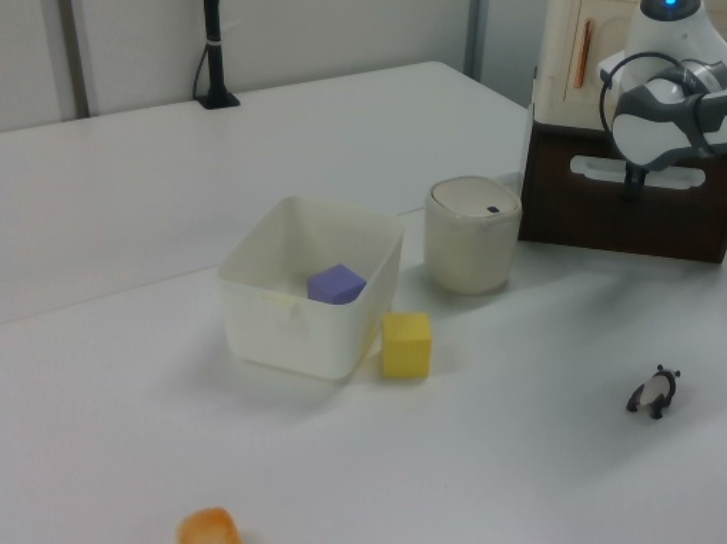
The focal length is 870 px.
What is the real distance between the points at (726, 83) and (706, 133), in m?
0.119
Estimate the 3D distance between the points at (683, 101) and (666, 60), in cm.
12.4
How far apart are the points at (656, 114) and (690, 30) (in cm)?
12.1
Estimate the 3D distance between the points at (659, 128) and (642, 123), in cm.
2.4
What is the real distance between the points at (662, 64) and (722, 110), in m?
0.189
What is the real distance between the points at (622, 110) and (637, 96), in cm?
2.5
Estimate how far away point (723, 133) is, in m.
0.887
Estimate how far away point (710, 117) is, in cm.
89.0
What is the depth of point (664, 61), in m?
1.036
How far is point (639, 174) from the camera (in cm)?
120.6
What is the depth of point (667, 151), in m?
0.970
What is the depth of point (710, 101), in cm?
89.0
